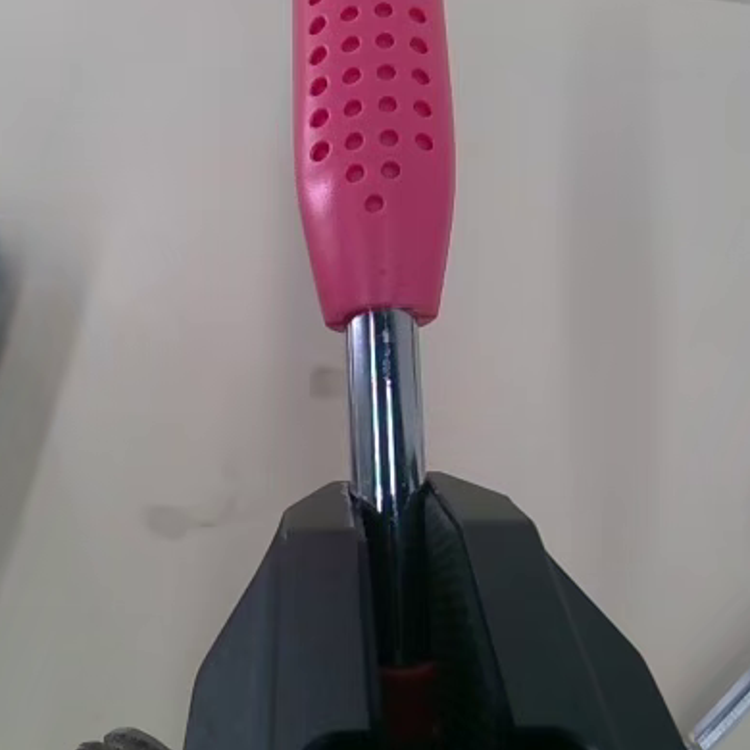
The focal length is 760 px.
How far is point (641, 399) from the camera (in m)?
0.18
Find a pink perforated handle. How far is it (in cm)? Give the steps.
Pixel: (375, 135)
Endpoints: (295, 150), (452, 150)
Size in the image = 452 − 295 = 157 px
Actual size ≈ 2.1 cm
Depth = focal length × actual size / size in the image = 760 × 2.1 / 157 = 10.2 cm
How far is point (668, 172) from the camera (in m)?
0.20
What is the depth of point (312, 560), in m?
0.07
